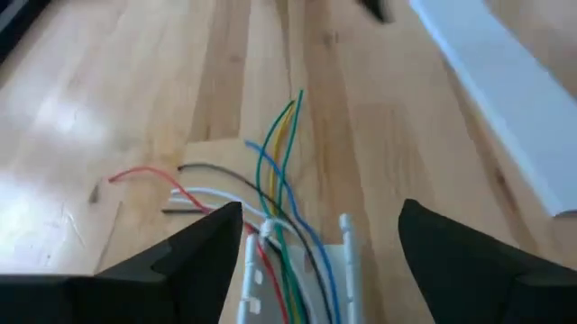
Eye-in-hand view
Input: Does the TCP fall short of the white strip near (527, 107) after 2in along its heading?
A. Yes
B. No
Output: A. Yes
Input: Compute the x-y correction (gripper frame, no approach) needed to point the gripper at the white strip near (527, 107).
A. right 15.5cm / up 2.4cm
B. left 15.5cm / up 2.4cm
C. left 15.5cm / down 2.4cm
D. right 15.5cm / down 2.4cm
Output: A. right 15.5cm / up 2.4cm
